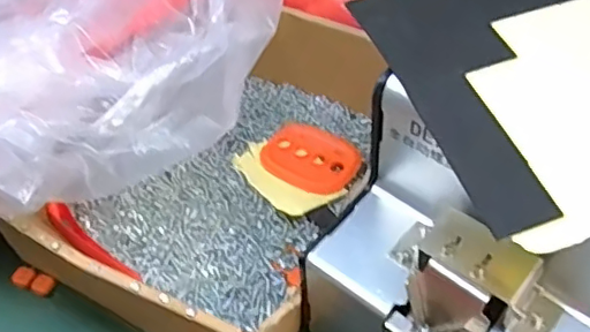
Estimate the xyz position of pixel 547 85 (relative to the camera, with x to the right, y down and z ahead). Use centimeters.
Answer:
(10.2, -3.2, 25.5)

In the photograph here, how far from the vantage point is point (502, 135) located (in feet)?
0.792

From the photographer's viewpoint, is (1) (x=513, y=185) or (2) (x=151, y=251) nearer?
(1) (x=513, y=185)

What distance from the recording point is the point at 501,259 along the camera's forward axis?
25.6cm

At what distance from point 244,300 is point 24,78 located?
15.8 centimetres

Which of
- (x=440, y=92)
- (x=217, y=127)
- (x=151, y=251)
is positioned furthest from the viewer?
(x=151, y=251)

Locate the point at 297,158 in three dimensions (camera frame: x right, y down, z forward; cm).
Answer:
(0.2, -0.5, 41.5)

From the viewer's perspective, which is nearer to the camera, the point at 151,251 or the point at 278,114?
the point at 151,251

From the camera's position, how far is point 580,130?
24.0 cm

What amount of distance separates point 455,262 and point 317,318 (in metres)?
0.101

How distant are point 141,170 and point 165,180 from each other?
89mm

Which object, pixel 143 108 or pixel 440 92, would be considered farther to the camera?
pixel 143 108

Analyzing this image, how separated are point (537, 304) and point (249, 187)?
0.647 feet

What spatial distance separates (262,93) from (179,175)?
0.304ft

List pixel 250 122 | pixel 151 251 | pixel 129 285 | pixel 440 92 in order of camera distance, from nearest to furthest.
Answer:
pixel 440 92
pixel 129 285
pixel 151 251
pixel 250 122

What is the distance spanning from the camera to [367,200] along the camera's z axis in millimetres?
315

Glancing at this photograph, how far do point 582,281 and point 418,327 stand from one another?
2.94 inches

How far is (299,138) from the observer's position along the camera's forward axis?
1.392 feet

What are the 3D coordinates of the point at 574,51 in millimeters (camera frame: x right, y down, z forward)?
(118, -48, 267)

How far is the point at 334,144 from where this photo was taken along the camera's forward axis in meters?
0.421

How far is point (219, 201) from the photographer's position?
40.1 cm

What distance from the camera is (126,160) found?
0.313 meters

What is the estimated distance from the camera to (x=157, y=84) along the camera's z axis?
302 mm
